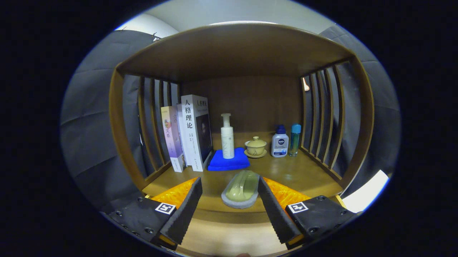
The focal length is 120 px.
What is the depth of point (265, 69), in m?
0.330
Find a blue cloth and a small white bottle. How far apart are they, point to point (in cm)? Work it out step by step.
Blue cloth: pixel (239, 162), depth ≈ 35.4 cm
Small white bottle: pixel (226, 129), depth ≈ 38.4 cm
Difference in the image plane ≈ 12.8 cm
Depth difference = 38.4 - 35.4 = 3.0 cm
Total distance = √(difference in the image plane² + depth difference²) = √(12.8² + 3.0²) = 13.1 cm
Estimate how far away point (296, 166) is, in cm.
32.3
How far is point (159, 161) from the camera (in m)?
0.318
